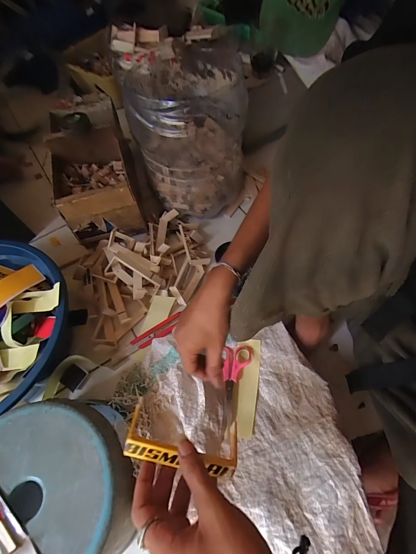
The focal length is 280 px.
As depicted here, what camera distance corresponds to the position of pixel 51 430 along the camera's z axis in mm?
381

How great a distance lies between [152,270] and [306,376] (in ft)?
1.190

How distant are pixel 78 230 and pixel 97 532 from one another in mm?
521

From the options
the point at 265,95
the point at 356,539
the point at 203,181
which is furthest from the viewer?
the point at 265,95

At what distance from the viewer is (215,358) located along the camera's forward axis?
0.389 metres

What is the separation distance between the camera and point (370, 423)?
0.513m

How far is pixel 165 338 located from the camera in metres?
0.537

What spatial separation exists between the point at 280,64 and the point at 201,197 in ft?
1.262

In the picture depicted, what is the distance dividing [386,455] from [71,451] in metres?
0.535

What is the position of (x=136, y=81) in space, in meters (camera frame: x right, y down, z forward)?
(-0.152, -0.416, 0.595)

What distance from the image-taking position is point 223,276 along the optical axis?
1.190 feet

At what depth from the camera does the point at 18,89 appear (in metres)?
0.968

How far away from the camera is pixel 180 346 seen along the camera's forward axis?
38.3 cm

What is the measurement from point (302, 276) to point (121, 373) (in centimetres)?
42.5

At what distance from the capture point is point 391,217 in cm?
19.2

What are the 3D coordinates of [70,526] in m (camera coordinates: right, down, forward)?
(-0.164, 0.297, 0.334)

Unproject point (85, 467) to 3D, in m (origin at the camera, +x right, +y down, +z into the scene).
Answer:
(-0.157, 0.245, 0.360)

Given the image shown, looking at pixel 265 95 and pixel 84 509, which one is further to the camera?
pixel 265 95

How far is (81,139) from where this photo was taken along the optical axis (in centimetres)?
60.3

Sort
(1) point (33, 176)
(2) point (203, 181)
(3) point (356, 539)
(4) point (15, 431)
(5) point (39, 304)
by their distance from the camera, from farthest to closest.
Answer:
(1) point (33, 176)
(2) point (203, 181)
(5) point (39, 304)
(4) point (15, 431)
(3) point (356, 539)

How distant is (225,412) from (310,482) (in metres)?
0.145

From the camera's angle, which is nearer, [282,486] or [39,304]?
[282,486]

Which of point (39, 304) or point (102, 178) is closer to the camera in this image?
point (39, 304)
